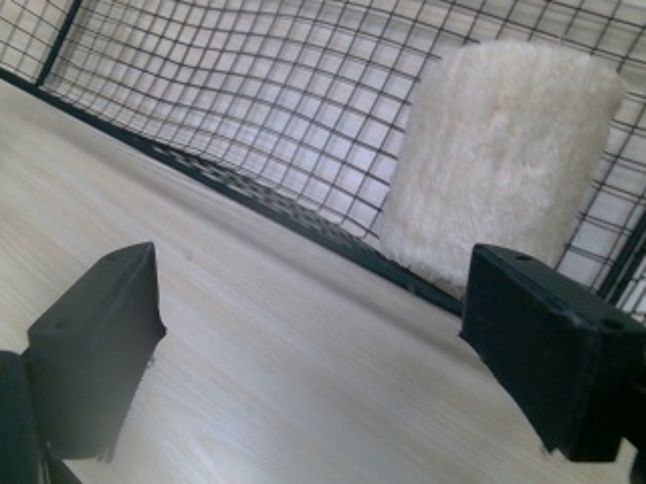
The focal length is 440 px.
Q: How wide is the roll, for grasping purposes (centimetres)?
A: 6.2 cm
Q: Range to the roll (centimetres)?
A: 13.6 cm
